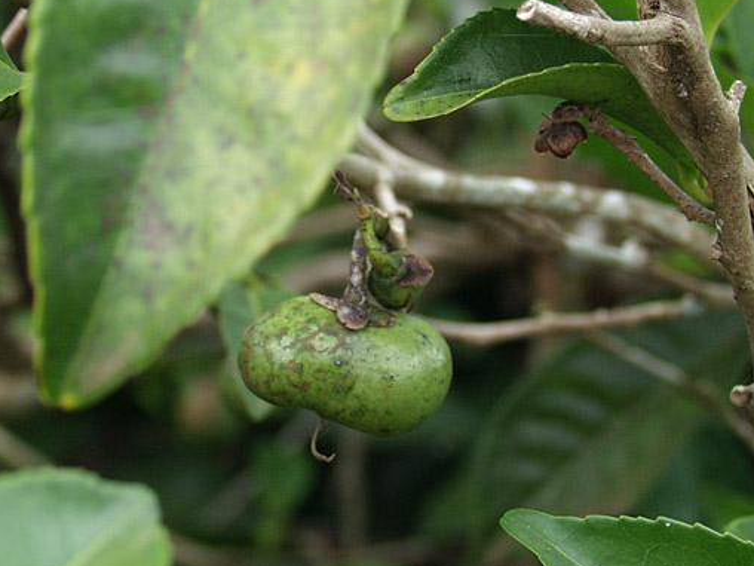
Query: Can you estimate how far the green leaf at x=521, y=72 is from the thin twig at x=567, y=323 (centimetres)? Roughly is fine.
Result: 7
Query: Can you estimate how far the green fruit at x=348, y=366 is from the spot at x=161, y=31 (centimetres)? Roughly is fine.
Result: 5
Query: Can you estimate how far the spot at x=584, y=453 is from the spot at x=364, y=330 (centimetres)? Roughly is fine.
Result: 13
Query: Depth reading at the green leaf at x=521, y=72 (centimetres)? Roughly is fine.
Result: 17
Query: Depth order question: does the green fruit at x=348, y=366 come after the thin twig at x=567, y=323 going away from the camera? True or false?
Result: False.
Query: What's the distance to the spot at x=161, y=31 from the camera position (centimetres)? Roughly is fine.
Result: 14
